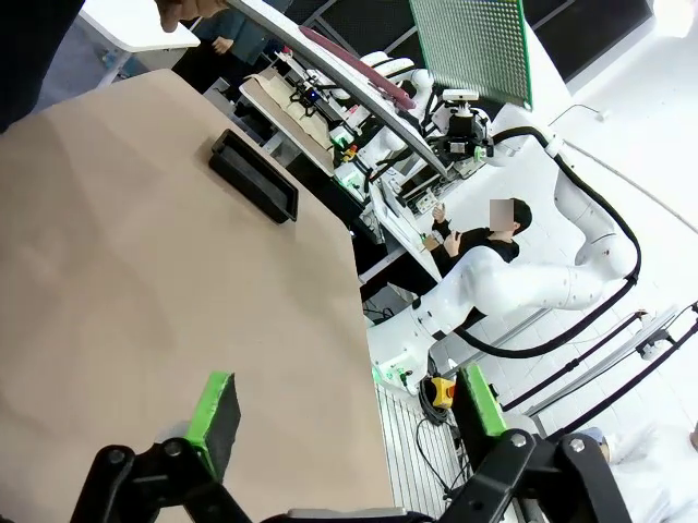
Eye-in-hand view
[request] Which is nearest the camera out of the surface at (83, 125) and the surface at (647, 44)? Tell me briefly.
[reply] The surface at (83, 125) is in front.
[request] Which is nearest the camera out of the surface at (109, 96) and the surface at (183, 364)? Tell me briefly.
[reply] The surface at (183, 364) is in front.
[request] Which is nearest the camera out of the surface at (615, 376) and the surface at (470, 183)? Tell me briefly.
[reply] The surface at (615, 376) is in front.
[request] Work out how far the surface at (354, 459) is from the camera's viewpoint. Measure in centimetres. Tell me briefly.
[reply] That's 42.3 cm.
